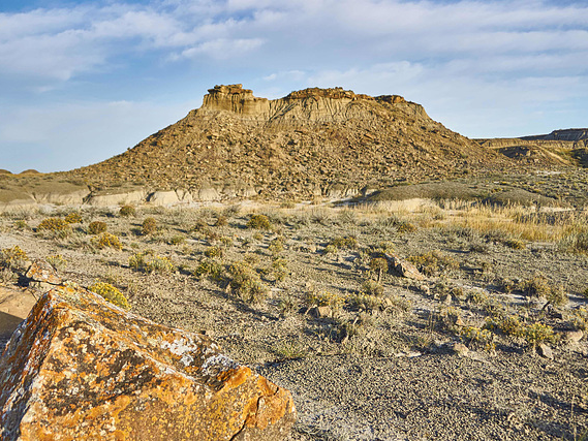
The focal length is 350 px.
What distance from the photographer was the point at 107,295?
18.5 ft

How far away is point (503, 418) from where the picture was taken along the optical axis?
3.52 metres

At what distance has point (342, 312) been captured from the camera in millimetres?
6329

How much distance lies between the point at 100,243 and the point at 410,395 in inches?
363

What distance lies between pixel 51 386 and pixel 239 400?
4.05ft

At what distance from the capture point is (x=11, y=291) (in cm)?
537

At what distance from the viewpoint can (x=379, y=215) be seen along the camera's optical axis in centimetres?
2074

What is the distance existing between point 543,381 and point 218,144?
4378 cm

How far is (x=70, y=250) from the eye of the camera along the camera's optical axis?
32.6ft

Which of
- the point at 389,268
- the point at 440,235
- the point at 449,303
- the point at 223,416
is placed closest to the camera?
the point at 223,416

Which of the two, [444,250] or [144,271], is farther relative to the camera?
[444,250]

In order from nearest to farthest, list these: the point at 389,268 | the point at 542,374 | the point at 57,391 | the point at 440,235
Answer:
the point at 57,391 → the point at 542,374 → the point at 389,268 → the point at 440,235

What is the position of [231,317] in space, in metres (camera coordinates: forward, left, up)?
(6.11, 1.09, -1.70)

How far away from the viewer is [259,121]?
5038cm

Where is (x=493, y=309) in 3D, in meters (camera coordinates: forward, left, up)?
(6.68, -3.86, -1.72)

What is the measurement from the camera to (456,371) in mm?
4484

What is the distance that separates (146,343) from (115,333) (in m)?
0.30

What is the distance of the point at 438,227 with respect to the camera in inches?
606

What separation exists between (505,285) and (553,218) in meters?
11.8

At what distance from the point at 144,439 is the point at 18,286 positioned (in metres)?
5.75

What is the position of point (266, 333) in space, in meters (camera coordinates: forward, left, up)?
(5.56, 0.45, -1.80)

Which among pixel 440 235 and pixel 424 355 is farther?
pixel 440 235
